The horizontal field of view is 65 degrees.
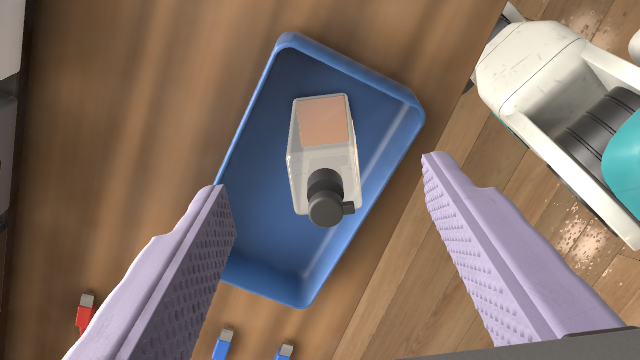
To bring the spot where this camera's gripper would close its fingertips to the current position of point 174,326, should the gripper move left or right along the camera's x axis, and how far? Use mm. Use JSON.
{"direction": "left", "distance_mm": 41}

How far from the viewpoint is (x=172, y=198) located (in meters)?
0.448

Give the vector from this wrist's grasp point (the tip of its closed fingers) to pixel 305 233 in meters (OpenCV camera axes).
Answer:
(-0.016, 0.043, 0.253)

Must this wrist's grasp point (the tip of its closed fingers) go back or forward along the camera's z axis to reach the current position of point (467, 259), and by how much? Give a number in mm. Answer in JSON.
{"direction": "back", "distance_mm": 66}

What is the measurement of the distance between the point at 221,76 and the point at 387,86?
0.133 m

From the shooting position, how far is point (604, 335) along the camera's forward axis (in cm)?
7.4

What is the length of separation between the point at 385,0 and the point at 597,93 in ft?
1.063

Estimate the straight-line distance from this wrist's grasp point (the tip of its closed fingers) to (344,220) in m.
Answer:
0.236

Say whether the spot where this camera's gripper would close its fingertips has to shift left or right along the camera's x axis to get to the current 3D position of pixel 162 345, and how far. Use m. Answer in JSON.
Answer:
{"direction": "left", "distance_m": 0.041}

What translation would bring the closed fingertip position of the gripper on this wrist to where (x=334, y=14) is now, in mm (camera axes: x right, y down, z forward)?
(8, -131, 170)

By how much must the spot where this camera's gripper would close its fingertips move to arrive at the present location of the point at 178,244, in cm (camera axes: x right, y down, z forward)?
(-4.6, 1.3, -5.4)

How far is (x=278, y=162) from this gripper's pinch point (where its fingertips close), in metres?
0.225

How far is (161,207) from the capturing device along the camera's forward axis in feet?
1.484

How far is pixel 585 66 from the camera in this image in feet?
1.762

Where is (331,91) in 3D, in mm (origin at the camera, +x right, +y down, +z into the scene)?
(9, -71, 401)

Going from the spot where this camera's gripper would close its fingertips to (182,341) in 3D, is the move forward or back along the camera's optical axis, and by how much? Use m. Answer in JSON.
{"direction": "back", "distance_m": 0.072}

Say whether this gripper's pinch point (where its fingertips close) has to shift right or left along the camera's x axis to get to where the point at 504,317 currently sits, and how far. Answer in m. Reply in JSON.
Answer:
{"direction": "right", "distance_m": 0.038}

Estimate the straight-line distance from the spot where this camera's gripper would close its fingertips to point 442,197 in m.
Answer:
0.055

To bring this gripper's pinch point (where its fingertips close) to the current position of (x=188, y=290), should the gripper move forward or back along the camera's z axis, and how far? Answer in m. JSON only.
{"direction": "back", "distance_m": 0.061}

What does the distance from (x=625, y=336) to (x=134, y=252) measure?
460 millimetres
